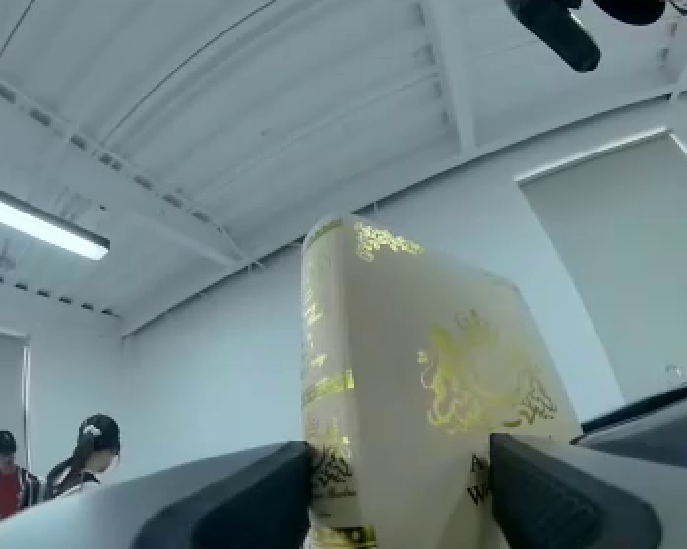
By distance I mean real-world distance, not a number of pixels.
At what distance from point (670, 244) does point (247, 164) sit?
9.083ft

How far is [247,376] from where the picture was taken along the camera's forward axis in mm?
2138

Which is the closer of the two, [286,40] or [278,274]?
[286,40]

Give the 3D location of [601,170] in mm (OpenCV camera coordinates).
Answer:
(1799, -786, 1576)

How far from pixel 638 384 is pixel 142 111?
9.929 ft

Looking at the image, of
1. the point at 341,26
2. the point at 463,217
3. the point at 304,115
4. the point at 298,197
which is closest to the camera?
the point at 341,26

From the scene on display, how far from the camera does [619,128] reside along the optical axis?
1.487m

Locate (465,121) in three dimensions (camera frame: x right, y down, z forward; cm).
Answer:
(67.3, -90.0, 150.9)

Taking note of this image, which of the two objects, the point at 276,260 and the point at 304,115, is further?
the point at 276,260

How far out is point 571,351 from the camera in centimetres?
127.4

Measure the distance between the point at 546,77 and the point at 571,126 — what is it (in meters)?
0.482

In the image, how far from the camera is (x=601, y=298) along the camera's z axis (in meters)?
1.372

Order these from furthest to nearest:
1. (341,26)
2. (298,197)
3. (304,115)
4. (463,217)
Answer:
1. (298,197)
2. (463,217)
3. (304,115)
4. (341,26)

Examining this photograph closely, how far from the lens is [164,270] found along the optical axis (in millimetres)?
2482

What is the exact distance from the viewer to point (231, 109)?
140.4 cm

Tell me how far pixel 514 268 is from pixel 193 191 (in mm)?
2035

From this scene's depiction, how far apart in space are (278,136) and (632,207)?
2.327 meters

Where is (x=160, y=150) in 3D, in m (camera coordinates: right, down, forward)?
(-1.018, -0.676, 1.495)

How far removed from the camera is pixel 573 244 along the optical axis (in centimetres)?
153.7

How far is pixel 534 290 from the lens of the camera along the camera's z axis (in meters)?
1.464

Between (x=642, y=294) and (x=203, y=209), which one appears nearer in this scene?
(x=642, y=294)

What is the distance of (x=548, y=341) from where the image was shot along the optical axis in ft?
4.422

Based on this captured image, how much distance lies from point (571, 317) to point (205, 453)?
2.772m
